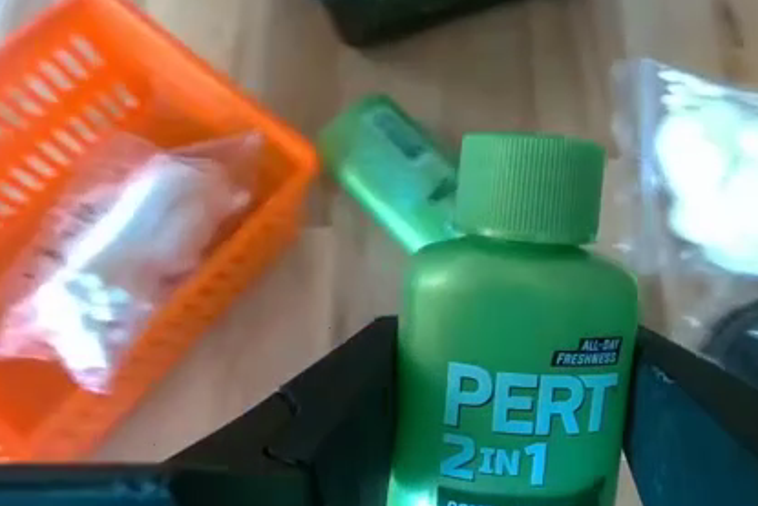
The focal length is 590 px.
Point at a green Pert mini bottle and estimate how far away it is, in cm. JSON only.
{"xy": [517, 320], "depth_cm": 8.5}
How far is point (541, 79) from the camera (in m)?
0.271
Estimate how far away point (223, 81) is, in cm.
19.5
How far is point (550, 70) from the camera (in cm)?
27.2
